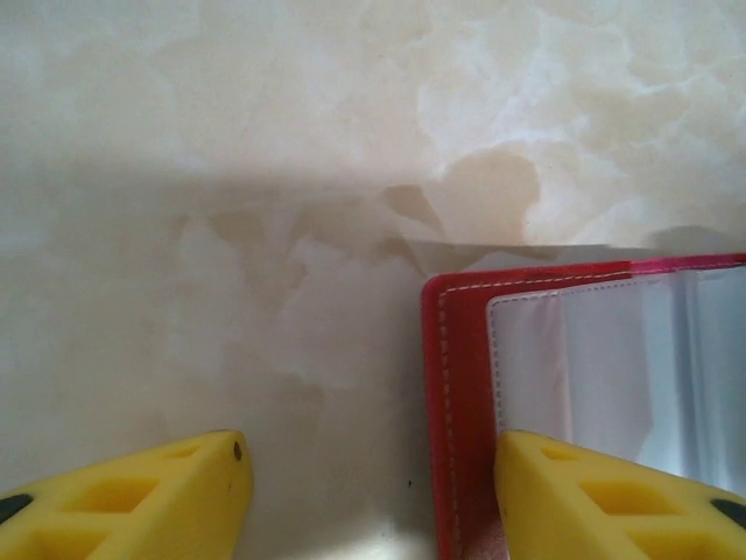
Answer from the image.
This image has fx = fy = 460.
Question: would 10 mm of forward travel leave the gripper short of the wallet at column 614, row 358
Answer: Yes.

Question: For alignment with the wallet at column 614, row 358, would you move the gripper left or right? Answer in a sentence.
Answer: The wallet at column 614, row 358 is positioned to the gripper's right.

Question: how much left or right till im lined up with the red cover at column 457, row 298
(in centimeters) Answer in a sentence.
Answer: With respect to the gripper tips, the lateral displacement of the red cover at column 457, row 298 is 1.8 cm to the right.

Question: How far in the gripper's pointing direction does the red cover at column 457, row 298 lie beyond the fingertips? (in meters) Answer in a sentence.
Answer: In the pointing direction, the distance still to close between the jaws and the red cover at column 457, row 298 is 0.015 m.

